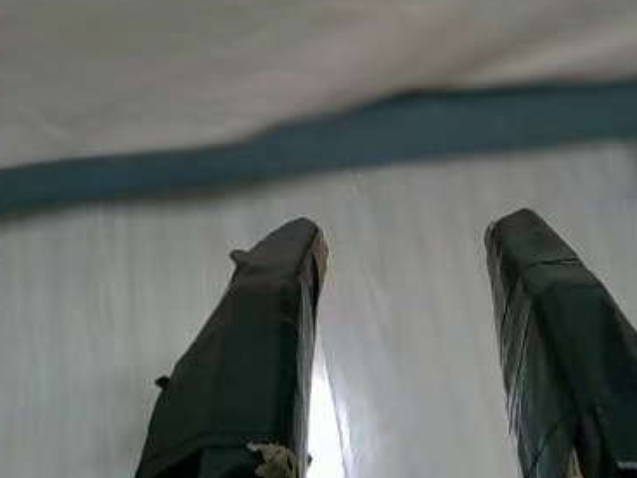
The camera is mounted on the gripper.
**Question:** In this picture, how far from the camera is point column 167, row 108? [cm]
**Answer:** Looks like 53.1 cm.

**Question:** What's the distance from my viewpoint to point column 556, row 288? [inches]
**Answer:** Roughly 3.1 in.

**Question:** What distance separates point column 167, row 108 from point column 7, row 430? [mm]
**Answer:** 356 mm or so.

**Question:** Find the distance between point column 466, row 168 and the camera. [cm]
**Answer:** About 81.7 cm from the camera.

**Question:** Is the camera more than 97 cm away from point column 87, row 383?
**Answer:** no

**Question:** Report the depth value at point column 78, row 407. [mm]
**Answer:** Maybe 690 mm.

